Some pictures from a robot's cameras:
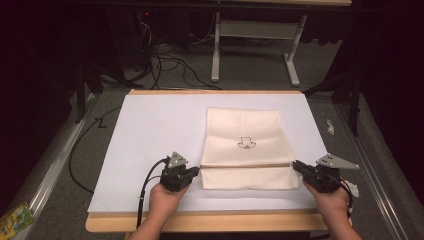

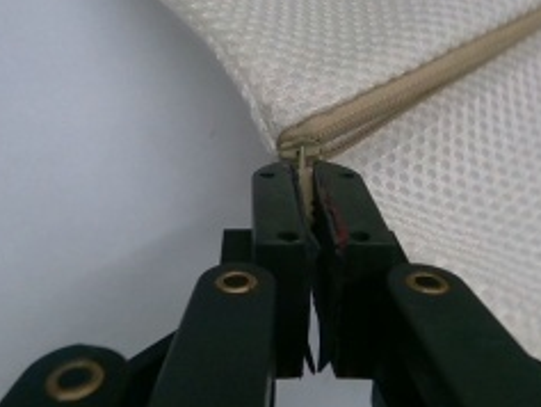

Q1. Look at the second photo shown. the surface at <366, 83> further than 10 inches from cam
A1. No

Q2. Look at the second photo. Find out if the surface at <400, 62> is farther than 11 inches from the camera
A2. No

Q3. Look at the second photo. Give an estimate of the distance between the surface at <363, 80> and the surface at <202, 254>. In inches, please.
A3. 2.8 inches

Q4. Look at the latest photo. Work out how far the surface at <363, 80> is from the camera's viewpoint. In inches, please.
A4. 6.0 inches

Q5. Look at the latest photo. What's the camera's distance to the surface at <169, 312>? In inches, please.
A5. 5.4 inches

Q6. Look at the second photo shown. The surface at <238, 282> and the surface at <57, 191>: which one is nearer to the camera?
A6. The surface at <238, 282>

